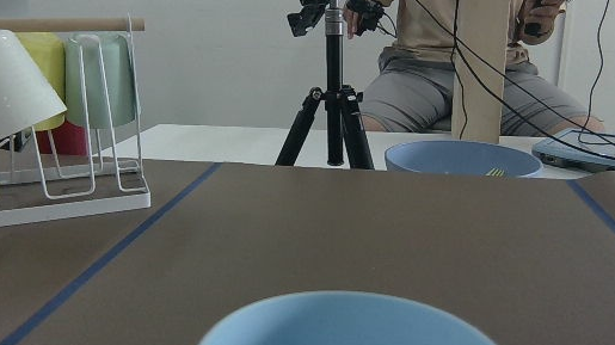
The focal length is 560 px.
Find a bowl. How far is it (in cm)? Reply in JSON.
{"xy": [450, 155], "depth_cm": 80.6}
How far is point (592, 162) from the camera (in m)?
0.989
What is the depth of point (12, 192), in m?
0.566
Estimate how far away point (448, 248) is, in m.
0.438
